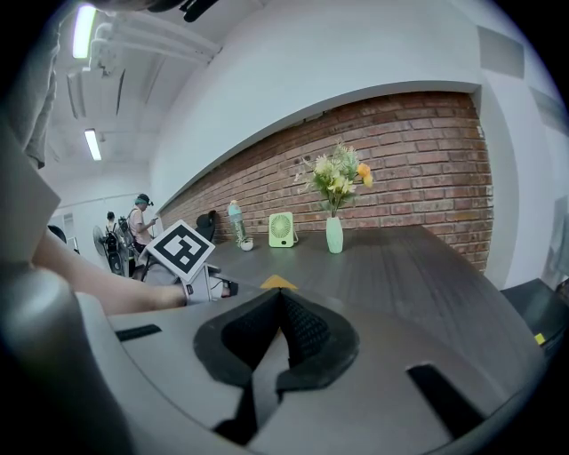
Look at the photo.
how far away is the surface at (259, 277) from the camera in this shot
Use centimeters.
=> 38.5cm
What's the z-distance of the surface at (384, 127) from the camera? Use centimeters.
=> 49.0cm
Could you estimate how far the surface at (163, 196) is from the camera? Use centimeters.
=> 214.7cm
